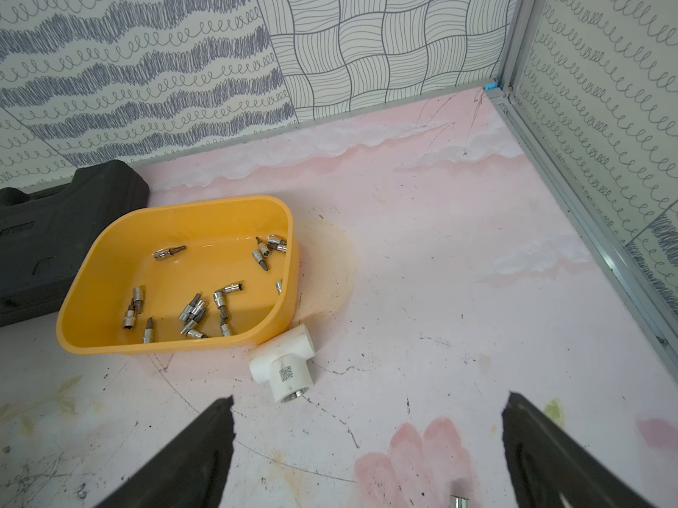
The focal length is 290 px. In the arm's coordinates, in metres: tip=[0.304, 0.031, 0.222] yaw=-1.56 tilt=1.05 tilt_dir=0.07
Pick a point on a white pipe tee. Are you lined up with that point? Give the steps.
White pipe tee: at (283, 362)
Spot straight below the gripper: (390, 436)
Error right in the image ≈ -0.098 m
Error up in the image ≈ 0.055 m
Image right, in the arm's axes = (cos(yaw), sin(yaw)) = (cos(-1.56), sin(-1.56)) = (0.011, -1.000)
Image up, in the arm's axes = (-sin(yaw), cos(yaw)) = (1.000, 0.011)
Move = error right * image right + error up * image up = -0.098 * (0.011, -1.000) + 0.055 * (1.000, 0.011) = (0.054, 0.099) m
New position = tip + move = (0.304, 0.031) + (0.054, 0.099) = (0.358, 0.130) m
Distance to move = sqrt(0.054^2 + 0.099^2) = 0.113 m
Lined up (within 0.02 m)? 0.113 >= 0.02, so no
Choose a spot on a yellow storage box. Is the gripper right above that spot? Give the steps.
Yellow storage box: at (107, 281)
Spot straight below the gripper: (390, 436)
Error right in the image ≈ -0.330 m
Error up in the image ≈ 0.146 m
Image right, in the arm's axes = (cos(yaw), sin(yaw)) = (cos(-1.56), sin(-1.56)) = (0.011, -1.000)
Image up, in the arm's axes = (-sin(yaw), cos(yaw)) = (1.000, 0.011)
Move = error right * image right + error up * image up = -0.330 * (0.011, -1.000) + 0.146 * (1.000, 0.011) = (0.142, 0.332) m
New position = tip + move = (0.304, 0.031) + (0.142, 0.332) = (0.446, 0.363) m
Distance to move = sqrt(0.142^2 + 0.332^2) = 0.361 m
Lined up (within 0.02 m)? 0.361 >= 0.02, so no
